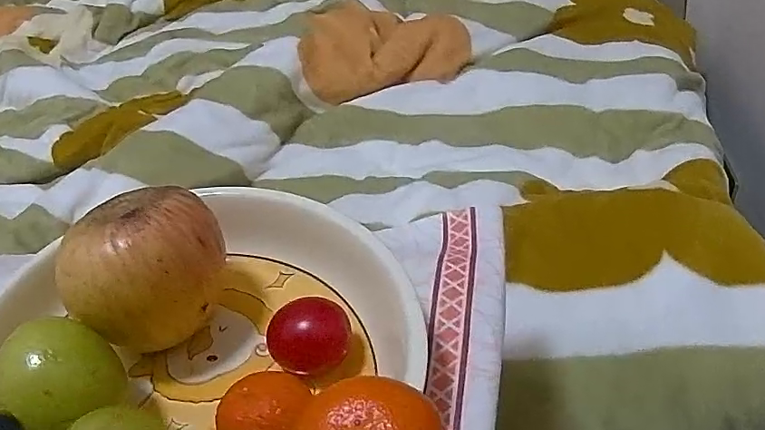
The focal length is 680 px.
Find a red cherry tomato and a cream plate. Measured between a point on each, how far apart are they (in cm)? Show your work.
Red cherry tomato: at (307, 337), depth ≈ 25.7 cm
Cream plate: at (292, 248), depth ≈ 30.9 cm
Gap across the image ≈ 4.0 cm
Depth gap = 30.9 - 25.7 = 5.2 cm
Distance = √(gap across the image² + depth gap²) = √(4.0² + 5.2²) = 6.6 cm
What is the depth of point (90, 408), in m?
0.225
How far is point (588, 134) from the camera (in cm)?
67.2
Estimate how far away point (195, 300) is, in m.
0.262
